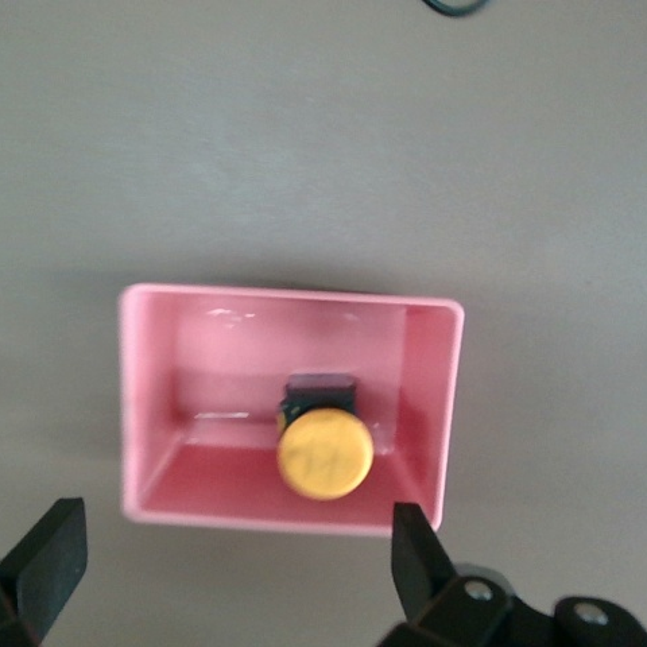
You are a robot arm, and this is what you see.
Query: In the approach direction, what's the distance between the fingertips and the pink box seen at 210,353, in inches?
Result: Around 5.4 in to go.
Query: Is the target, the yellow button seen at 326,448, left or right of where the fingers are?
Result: I'm going with right.
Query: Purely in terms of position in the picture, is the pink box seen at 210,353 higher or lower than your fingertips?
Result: The pink box seen at 210,353 is higher in the picture.
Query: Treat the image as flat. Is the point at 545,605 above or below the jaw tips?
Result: The point at 545,605 appears below the jaw tips in the image.
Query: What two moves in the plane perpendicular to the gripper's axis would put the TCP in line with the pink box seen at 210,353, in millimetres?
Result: You'd move 26 mm to the left and 28 mm up.
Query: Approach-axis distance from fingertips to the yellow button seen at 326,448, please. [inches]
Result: 2.3 in from the fingertips.
